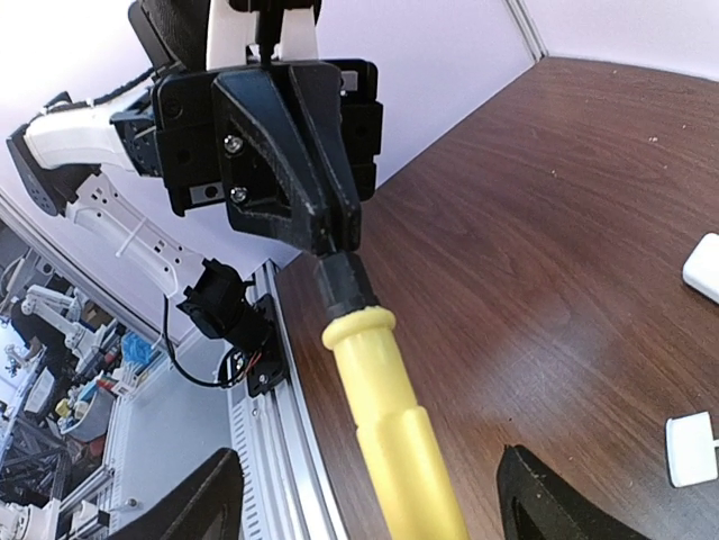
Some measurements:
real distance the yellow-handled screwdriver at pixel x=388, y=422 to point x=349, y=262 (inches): 1.6
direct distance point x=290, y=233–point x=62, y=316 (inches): 54.3
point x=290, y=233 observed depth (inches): 4.4
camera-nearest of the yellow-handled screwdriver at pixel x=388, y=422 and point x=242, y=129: yellow-handled screwdriver at pixel x=388, y=422
